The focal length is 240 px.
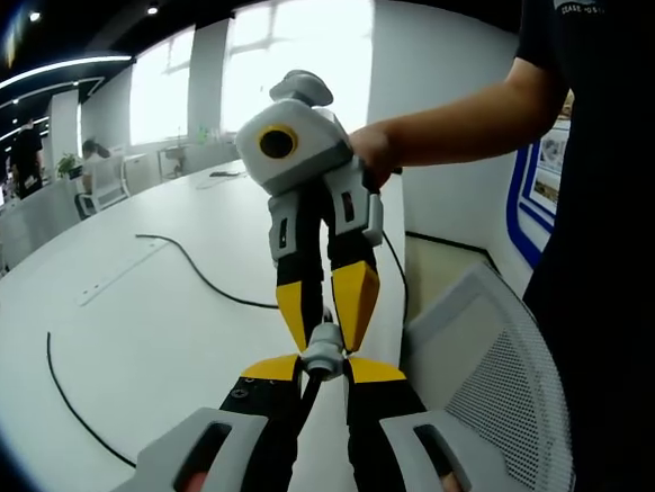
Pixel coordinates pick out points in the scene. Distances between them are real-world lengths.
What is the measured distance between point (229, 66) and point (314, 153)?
135.46 inches

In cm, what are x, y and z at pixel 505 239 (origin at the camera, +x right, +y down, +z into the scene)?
(172.4, -7.4, 183.3)

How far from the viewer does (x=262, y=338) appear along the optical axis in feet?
1.06

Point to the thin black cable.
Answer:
(312, 393)

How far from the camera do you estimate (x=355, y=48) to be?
1888 mm

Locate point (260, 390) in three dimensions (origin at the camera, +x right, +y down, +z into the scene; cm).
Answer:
(-2.5, 5.4, 7.6)

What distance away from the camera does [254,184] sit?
1.05 m

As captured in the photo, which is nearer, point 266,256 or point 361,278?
point 361,278

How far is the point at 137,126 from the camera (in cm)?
309.5

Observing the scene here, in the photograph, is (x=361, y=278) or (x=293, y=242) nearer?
(x=361, y=278)

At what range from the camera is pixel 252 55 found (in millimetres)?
2203

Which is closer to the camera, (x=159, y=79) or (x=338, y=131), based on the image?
(x=338, y=131)

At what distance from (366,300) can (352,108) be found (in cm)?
258.6

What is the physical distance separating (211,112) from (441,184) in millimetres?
3024

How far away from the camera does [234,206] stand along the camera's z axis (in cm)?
77.3

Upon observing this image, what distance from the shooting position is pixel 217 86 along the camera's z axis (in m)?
2.42

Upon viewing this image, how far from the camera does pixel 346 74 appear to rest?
206.4 cm

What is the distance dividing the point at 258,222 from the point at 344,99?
2179mm
